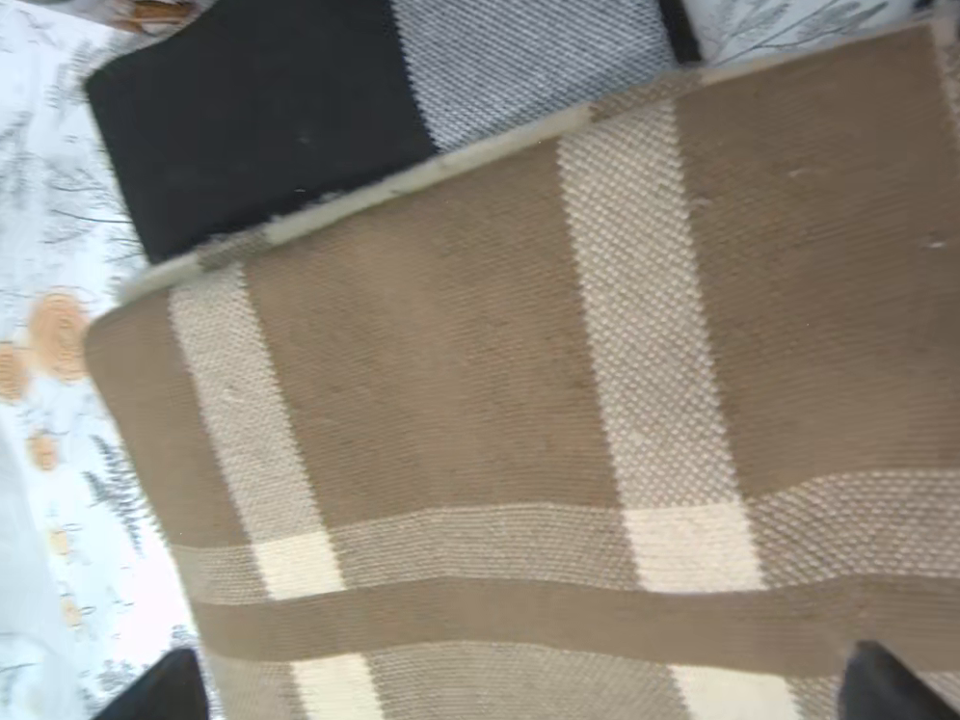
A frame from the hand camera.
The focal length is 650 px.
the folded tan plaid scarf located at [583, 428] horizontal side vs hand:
Right
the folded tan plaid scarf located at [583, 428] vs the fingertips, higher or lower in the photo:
Higher
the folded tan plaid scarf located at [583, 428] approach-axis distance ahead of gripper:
8.0cm
